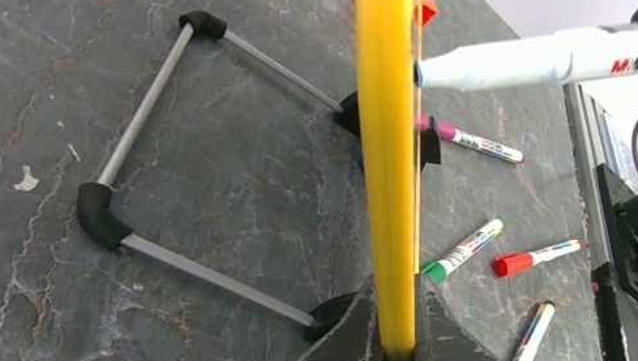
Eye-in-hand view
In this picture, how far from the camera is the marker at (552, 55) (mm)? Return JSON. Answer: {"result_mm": 100}
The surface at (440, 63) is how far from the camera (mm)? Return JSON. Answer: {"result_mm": 101}
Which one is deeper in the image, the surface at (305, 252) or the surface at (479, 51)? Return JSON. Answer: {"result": "surface at (305, 252)"}
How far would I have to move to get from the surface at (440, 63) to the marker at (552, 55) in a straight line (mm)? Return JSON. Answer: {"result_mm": 21}
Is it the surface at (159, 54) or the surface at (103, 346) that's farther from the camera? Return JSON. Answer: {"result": "surface at (159, 54)"}
